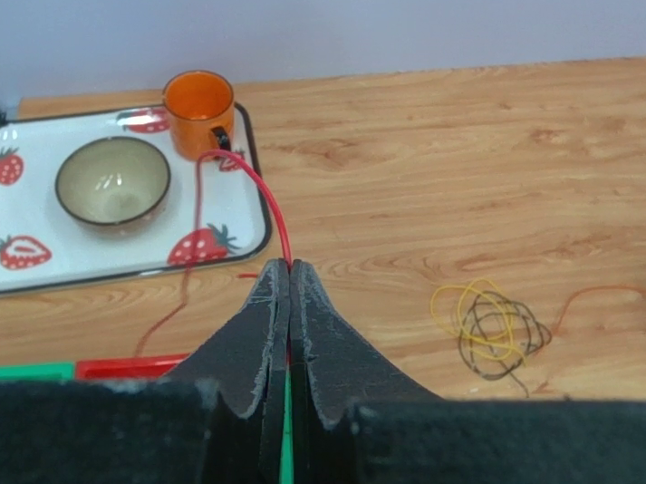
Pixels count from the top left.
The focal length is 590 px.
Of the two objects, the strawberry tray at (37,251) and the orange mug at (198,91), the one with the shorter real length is the orange mug.
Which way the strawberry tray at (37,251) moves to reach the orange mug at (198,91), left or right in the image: right.
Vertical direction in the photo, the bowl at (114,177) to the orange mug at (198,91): up.
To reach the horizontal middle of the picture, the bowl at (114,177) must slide right.
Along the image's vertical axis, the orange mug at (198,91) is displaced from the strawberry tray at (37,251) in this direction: up.
